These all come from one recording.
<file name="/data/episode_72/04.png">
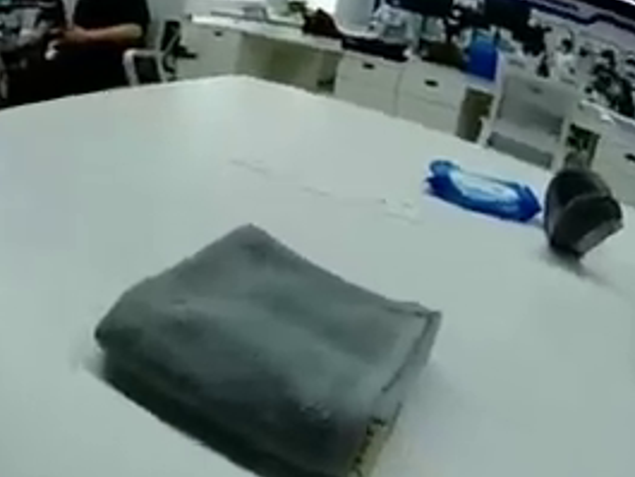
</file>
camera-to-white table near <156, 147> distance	70.5 cm
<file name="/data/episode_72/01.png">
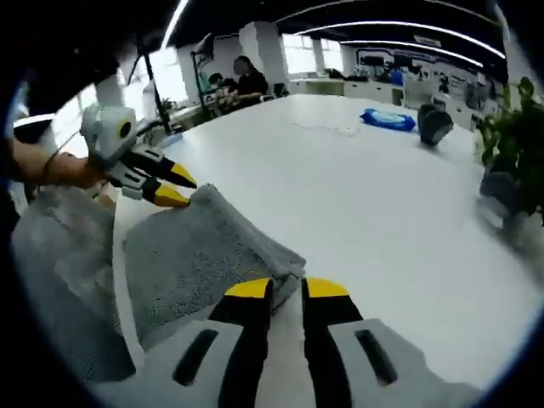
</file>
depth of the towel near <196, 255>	16.3 cm
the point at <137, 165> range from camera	19.8 cm
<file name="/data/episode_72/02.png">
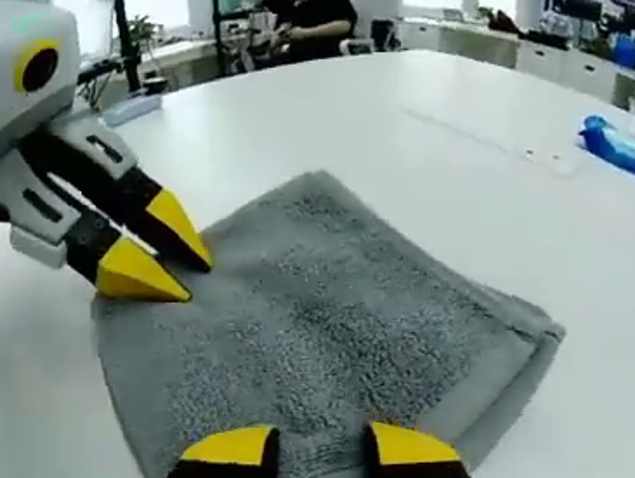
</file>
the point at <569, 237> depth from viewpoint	23.9 cm
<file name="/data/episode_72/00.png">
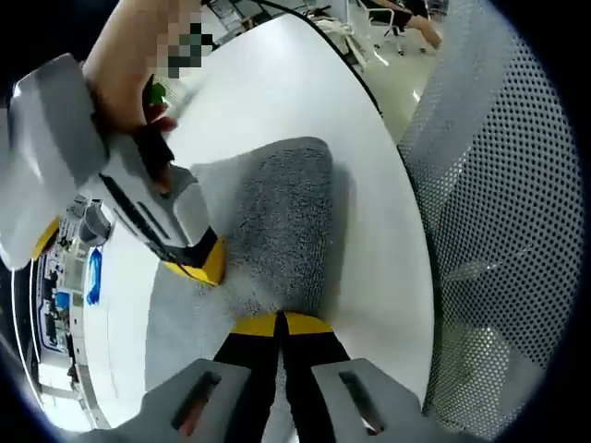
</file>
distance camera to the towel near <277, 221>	13.5 cm
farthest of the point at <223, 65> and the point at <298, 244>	the point at <223, 65>
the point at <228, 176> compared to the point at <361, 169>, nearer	the point at <361, 169>
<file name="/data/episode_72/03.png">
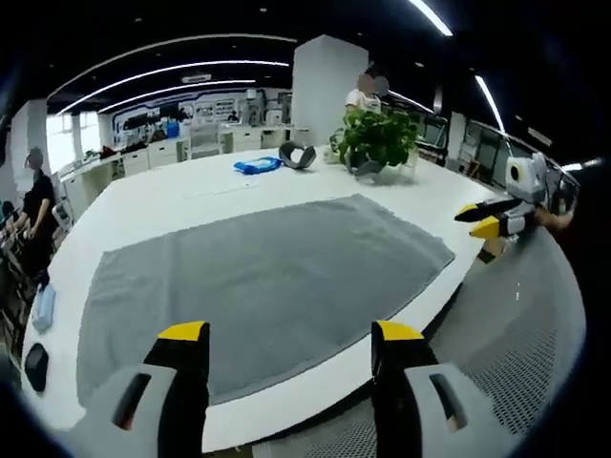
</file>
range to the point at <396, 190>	66.4 cm
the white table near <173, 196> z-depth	55.1 cm
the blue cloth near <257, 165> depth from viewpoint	74.2 cm
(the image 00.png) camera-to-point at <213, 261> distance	12.2 cm
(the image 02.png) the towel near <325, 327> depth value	14.4 cm
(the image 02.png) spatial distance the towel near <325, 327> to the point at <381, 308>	2.4 cm
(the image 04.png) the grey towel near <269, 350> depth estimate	28.7 cm
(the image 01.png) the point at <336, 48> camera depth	450.0 cm
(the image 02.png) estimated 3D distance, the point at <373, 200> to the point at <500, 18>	371.6 cm
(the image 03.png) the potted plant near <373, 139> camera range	68.9 cm
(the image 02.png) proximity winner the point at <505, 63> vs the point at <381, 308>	the point at <381, 308>
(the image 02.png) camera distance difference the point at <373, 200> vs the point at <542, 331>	16.6 cm
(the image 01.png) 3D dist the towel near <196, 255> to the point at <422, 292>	23.1 cm
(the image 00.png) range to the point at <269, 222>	13.7 cm
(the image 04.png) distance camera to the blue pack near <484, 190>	73.8 cm
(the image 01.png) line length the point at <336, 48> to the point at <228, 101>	530.6 cm
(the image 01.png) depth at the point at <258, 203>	25.1 cm
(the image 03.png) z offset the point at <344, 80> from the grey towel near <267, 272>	244.6 cm
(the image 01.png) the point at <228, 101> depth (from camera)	217.1 cm
